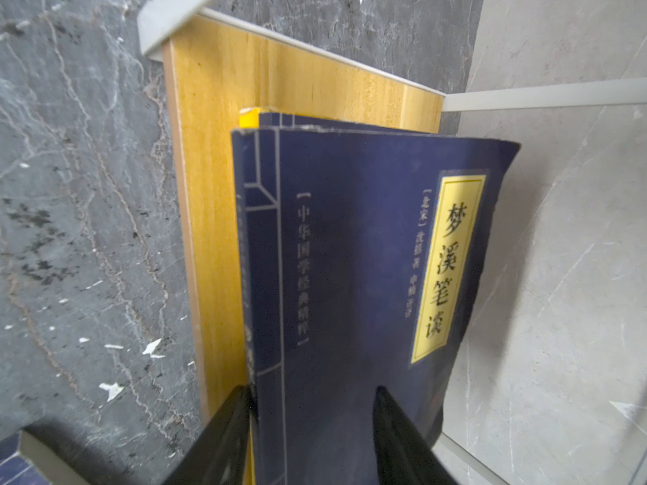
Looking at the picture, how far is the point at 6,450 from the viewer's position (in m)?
0.102

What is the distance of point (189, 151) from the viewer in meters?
0.099

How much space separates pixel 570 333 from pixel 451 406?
0.602 feet

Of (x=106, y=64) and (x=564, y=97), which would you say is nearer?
(x=106, y=64)

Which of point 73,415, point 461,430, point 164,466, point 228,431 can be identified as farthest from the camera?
point 461,430

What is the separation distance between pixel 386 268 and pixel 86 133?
13.0cm

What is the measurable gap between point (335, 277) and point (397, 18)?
0.215 metres

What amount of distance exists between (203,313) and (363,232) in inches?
3.05

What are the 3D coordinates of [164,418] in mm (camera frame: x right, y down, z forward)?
(-94, 96, 155)

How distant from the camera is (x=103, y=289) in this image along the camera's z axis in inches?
4.70

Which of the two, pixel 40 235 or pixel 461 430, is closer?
pixel 40 235

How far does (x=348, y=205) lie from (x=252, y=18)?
11.6 centimetres

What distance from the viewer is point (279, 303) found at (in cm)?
8.0

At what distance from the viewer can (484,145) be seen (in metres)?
0.130

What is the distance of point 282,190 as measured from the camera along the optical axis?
0.071 metres

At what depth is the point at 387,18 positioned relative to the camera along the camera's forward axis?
204 mm

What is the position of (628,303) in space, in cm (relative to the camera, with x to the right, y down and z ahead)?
(28.7, 5.4, 27.1)

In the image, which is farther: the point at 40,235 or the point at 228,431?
the point at 40,235

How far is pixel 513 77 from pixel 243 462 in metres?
0.394

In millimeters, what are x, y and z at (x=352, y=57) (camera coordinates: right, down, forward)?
(19, -120, 189)

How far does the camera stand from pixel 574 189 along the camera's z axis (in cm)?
28.6

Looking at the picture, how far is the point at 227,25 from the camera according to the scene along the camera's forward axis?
9.8cm

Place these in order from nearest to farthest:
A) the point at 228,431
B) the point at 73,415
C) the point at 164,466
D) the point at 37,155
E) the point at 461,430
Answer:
the point at 228,431
the point at 37,155
the point at 73,415
the point at 164,466
the point at 461,430
